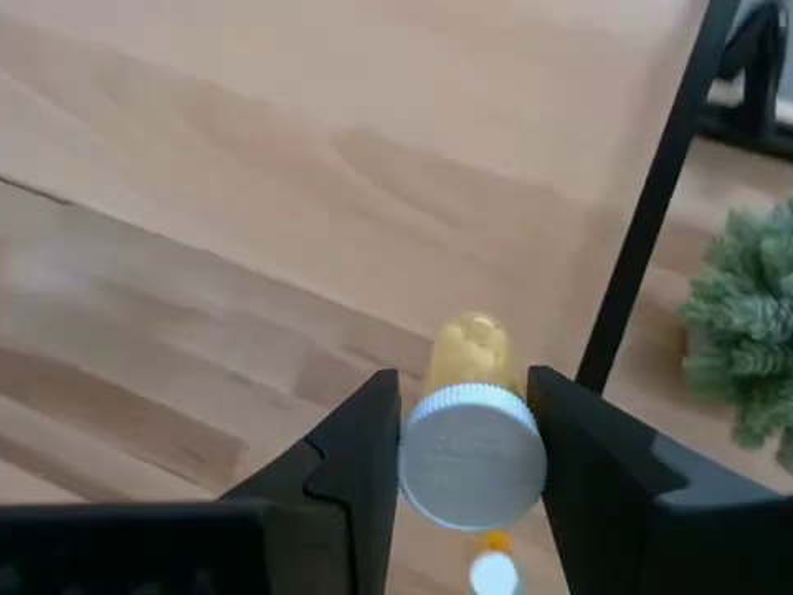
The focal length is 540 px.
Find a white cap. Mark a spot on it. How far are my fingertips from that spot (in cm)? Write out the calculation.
Where the fingertips would meet: pixel (470, 388), depth: about 10.9 cm
White cap: pixel (471, 460), depth: about 8.9 cm
Forward = object depth - fingertip depth = 8.9 - 10.9 = -2.0 cm
Right of the fingertips: about -0.2 cm
Down from the fingertips: about 0.8 cm
Total distance = sqrt(forward^2 + right^2 + down^2) = sqrt((-2.0)^2 + (-0.2)^2 + 0.8^2) = 2.2 cm
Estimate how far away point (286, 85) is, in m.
0.26
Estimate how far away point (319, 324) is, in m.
0.39
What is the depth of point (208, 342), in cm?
40.0
